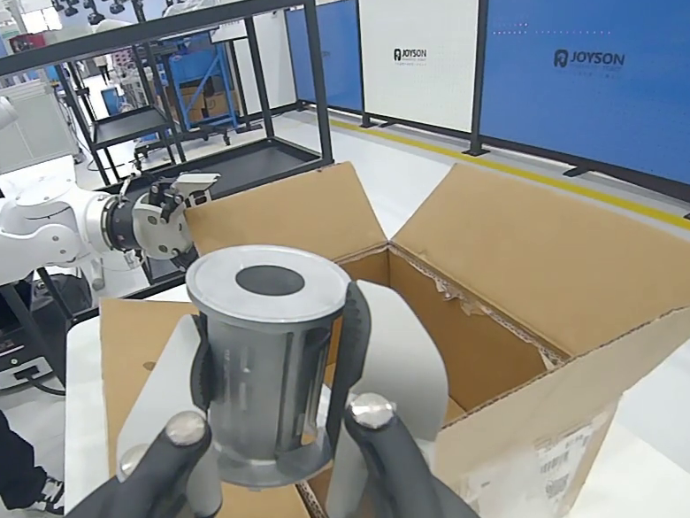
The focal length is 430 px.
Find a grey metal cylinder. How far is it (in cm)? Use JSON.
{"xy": [270, 305], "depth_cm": 10.9}
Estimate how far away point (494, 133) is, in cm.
251.4
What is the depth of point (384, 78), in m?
3.218
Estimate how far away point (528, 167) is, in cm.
237.8
